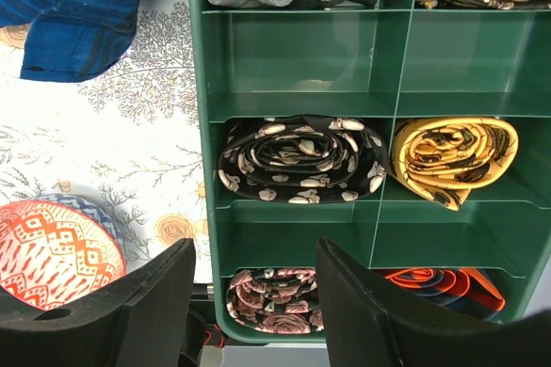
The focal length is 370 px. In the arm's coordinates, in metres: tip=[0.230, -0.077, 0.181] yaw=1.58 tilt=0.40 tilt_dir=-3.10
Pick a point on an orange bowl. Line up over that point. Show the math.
Orange bowl: at (46, 252)
Where the gripper would land: (258, 143)
Offset right in the image: about -0.179 m
Offset up in the image: about -0.098 m
Image right, in the arm's axes = (cos(yaw), sin(yaw)) = (cos(1.58), sin(1.58)) = (-0.009, 1.000)
Image up, in the arm's axes = (-sin(yaw), cos(yaw)) = (-1.000, -0.009)
Move = offset right * image right + offset up * image up = -0.179 * (-0.009, 1.000) + (-0.098) * (-1.000, -0.009) = (0.100, -0.178) m
Target = tip + move = (0.230, -0.077) + (0.100, -0.178) = (0.330, -0.255) m
Distance to move = sqrt(0.100^2 + (-0.178)^2) = 0.204 m
Lined up before moving (within 0.02 m)? 0.204 >= 0.02, so no
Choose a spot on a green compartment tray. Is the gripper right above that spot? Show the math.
Green compartment tray: at (390, 62)
Where the gripper would land: (258, 143)
Offset right in the image: about 0.085 m
Offset up in the image: about 0.055 m
Image right, in the arm's axes = (cos(yaw), sin(yaw)) = (cos(1.58), sin(1.58)) = (-0.009, 1.000)
Image up, in the arm's axes = (-sin(yaw), cos(yaw)) = (-1.000, -0.009)
Move = offset right * image right + offset up * image up = 0.085 * (-0.009, 1.000) + 0.055 * (-1.000, -0.009) = (-0.056, 0.085) m
Target = tip + move = (0.230, -0.077) + (-0.056, 0.085) = (0.174, 0.008) m
Distance to move = sqrt((-0.056)^2 + 0.085^2) = 0.102 m
Lined up (within 0.02 m)? 0.102 >= 0.02, so no
